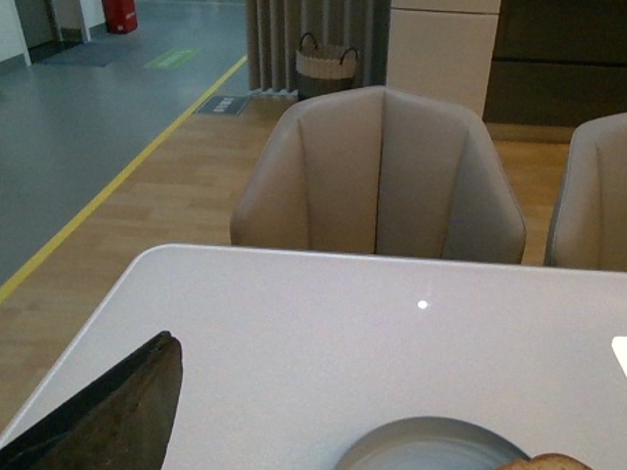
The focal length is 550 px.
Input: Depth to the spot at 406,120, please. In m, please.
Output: 0.900
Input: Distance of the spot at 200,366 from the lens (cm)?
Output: 61.5
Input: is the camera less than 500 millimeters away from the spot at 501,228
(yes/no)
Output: No.
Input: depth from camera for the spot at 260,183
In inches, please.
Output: 34.8
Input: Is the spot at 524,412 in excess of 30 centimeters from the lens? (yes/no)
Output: Yes.
